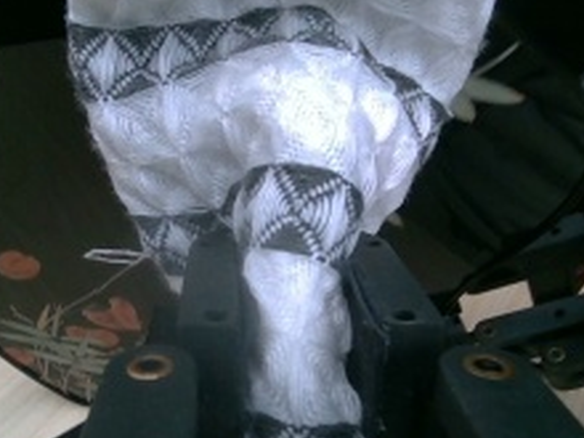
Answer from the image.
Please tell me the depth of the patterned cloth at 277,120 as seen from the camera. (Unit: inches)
about 3.4 in

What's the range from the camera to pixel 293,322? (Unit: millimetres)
about 83 mm

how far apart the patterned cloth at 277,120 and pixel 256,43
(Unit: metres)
about 0.014 m

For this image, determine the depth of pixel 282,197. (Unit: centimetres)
about 8.5 cm

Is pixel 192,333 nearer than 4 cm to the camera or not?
no

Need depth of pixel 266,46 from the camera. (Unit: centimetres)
about 9.1 cm

